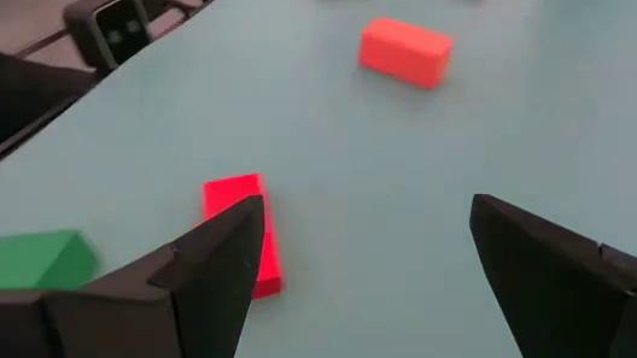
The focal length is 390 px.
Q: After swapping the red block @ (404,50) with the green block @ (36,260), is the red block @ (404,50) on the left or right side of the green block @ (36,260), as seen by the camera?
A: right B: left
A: B
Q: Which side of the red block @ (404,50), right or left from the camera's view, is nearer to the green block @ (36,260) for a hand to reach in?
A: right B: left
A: B
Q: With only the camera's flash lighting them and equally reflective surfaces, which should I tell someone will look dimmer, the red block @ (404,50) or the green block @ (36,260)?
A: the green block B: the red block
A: B
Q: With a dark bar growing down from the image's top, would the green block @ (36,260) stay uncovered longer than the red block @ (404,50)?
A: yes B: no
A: A
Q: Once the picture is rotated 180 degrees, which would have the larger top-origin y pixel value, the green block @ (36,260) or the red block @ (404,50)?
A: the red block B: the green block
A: A
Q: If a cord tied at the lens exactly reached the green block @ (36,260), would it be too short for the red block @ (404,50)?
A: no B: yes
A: B
